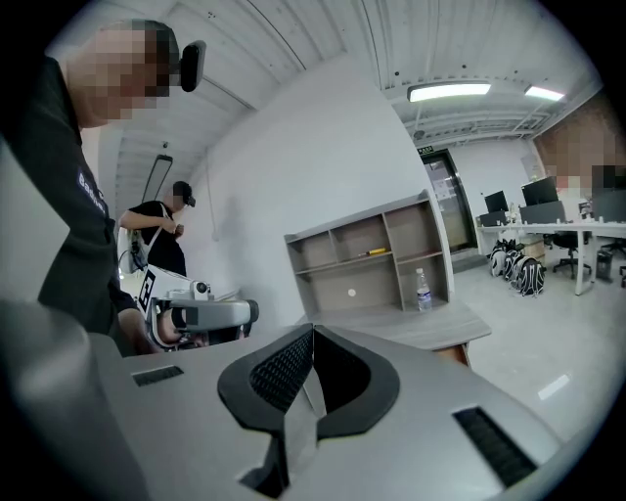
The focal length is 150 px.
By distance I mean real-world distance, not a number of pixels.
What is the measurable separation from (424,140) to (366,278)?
3.02m

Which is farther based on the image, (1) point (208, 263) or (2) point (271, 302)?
(1) point (208, 263)

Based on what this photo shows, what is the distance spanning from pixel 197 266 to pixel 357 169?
6.978ft

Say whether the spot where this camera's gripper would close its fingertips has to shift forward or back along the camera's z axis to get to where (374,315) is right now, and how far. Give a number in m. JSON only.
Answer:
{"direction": "forward", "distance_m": 0.654}

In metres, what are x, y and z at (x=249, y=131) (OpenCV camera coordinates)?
(-0.610, -1.147, 1.125)

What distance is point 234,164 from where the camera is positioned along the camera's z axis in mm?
1232

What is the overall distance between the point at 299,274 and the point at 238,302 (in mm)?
842

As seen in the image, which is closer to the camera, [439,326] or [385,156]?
[439,326]

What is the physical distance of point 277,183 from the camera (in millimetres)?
1055

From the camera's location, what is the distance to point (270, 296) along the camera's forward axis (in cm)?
119.1

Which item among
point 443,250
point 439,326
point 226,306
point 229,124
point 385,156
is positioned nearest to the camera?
point 226,306

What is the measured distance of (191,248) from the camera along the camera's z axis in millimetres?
1699

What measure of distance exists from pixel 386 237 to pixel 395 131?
0.68 meters

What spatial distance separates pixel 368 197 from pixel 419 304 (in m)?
0.66

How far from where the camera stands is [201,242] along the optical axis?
1.55 m

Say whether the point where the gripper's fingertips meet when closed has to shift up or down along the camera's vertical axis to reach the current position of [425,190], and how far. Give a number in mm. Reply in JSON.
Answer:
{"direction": "up", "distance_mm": 354}

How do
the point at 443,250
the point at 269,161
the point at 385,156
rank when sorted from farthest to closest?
the point at 269,161 → the point at 385,156 → the point at 443,250

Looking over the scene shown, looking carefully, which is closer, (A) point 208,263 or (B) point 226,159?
(B) point 226,159

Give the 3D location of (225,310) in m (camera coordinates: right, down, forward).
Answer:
(-0.087, 0.059, 0.128)

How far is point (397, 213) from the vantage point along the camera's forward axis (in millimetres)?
767

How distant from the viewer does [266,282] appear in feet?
3.91

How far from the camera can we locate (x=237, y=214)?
125.8 cm

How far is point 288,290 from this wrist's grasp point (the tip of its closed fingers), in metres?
1.06

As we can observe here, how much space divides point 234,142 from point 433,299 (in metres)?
2.12

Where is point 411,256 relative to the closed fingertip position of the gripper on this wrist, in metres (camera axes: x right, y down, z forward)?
(0.534, -0.022, 0.606)

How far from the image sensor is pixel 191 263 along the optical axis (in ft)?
5.71

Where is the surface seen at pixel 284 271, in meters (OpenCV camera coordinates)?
(-0.225, 0.157, 1.111)
